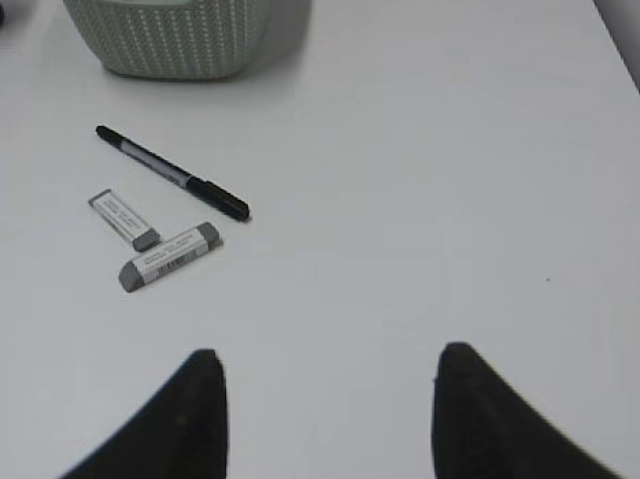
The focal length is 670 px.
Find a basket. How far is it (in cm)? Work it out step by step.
Location: (156, 14)
Endpoints: (71, 15), (267, 15)
Span in pixels = 267 − 71 = 196 px
Physical span ≈ 13.9 cm
Depth = focal length × physical span ÷ span in pixels = 670 × 13.9 ÷ 196 = 47.5 cm
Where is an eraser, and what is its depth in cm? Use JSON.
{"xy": [124, 219], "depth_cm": 42.7}
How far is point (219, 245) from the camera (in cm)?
42.8
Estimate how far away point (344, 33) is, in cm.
56.6
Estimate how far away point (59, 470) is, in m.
0.340
